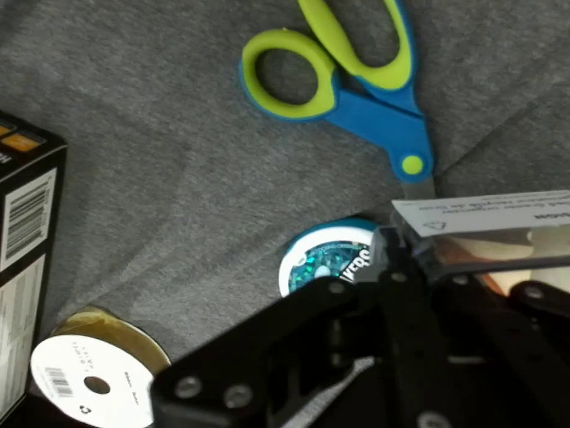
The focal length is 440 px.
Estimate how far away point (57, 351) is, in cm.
31.6
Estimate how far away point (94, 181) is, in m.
0.270
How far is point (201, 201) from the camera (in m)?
0.266
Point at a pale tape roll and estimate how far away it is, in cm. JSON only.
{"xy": [96, 363], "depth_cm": 31.7}
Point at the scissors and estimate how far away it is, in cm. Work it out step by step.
Location: (382, 117)
Edges: (264, 111), (413, 86)
Size in pixels = sqrt((413 - 264)^2 + (111 - 86)^2) = 151 px
Physical size ≈ 7.4 cm
Distance from the camera = focal length * physical size / size in pixels = 440 * 7.4 / 151 = 21.6 cm
